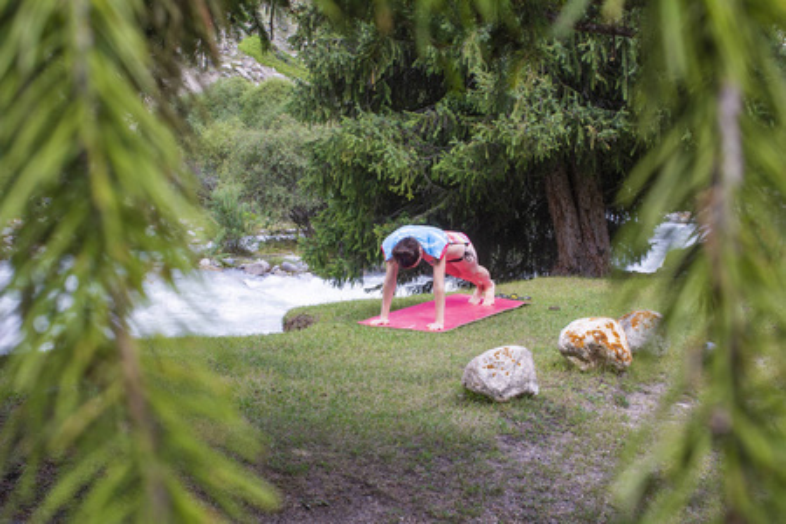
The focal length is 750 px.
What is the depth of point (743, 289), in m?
1.705
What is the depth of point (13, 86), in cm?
171.1
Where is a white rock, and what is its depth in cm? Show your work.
Position in the image: (502, 372)
Edges: (461, 378), (533, 371)
Apparent size = √((533 − 461)² + (378 − 371)²) = 72 px
Real size ≈ 39.2 cm
Distance from the camera = focal length × real size ÷ apparent size = 750 × 39.2 ÷ 72 = 408.3 cm
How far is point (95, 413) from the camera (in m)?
1.696
